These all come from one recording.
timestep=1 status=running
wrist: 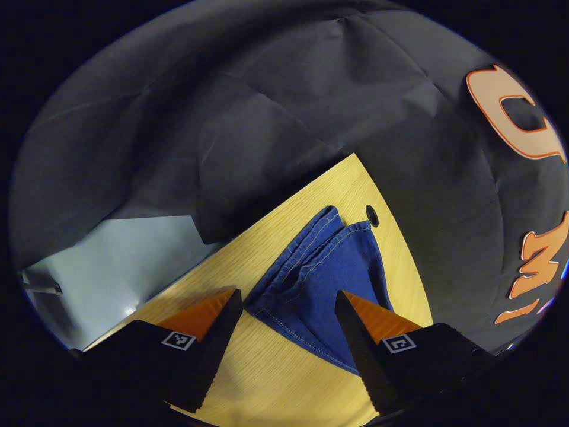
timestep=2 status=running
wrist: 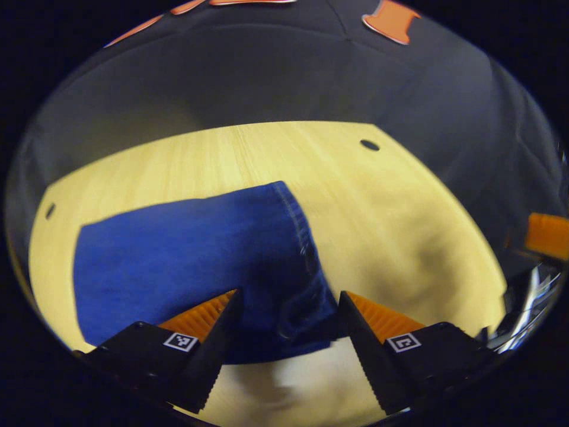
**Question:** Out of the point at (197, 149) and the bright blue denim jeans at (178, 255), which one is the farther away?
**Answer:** It would be the point at (197, 149).

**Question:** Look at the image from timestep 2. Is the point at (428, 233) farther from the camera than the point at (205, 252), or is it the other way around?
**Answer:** It's the point at (428, 233).

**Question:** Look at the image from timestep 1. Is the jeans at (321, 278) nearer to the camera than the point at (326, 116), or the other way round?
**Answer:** The nearer one is the jeans at (321, 278).

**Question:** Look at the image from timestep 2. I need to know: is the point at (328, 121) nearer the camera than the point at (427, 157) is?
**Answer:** Yes.

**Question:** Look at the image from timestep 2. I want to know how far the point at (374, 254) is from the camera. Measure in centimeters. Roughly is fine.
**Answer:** 19 cm or so.

